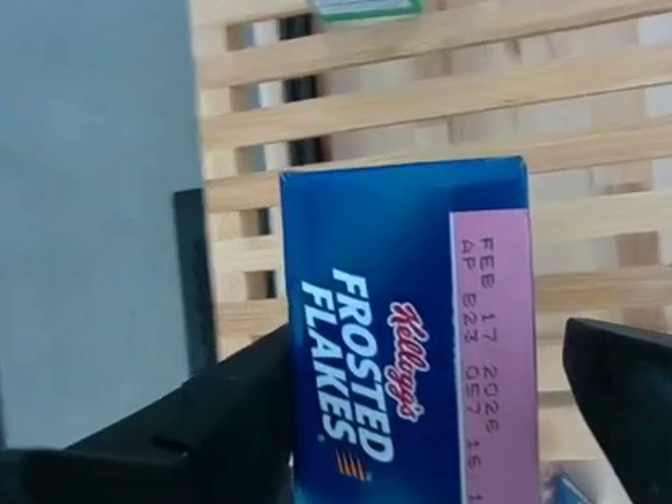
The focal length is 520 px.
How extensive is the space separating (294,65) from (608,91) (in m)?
0.12

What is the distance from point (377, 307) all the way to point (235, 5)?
0.17 m

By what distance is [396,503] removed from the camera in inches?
3.22

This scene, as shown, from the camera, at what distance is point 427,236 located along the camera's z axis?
80 mm

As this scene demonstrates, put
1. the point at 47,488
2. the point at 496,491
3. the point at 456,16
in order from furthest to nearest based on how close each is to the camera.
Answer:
the point at 456,16
the point at 496,491
the point at 47,488

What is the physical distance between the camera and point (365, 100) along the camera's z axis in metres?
0.20

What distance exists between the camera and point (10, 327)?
1148 millimetres

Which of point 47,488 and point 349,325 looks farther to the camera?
point 349,325

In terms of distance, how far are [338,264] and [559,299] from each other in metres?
0.12

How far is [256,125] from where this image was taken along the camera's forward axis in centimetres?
20.8

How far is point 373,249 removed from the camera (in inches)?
3.22

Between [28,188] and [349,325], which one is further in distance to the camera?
[28,188]

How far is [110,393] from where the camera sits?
1081mm

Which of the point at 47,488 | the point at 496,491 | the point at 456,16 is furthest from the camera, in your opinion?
the point at 456,16

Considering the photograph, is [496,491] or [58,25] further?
[58,25]

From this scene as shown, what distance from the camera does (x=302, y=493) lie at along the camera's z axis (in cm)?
8.6

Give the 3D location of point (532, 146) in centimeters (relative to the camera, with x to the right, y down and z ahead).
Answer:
(7.1, -3.8, 18.2)

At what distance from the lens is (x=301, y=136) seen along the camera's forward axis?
0.20m

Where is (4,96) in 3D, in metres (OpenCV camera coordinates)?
(-0.672, -0.318, 1.126)

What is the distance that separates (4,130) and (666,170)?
1.26 m

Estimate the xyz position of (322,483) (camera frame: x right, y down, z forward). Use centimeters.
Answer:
(-0.2, 3.8, 8.5)

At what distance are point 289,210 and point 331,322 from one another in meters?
0.02

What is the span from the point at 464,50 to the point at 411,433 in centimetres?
15.3
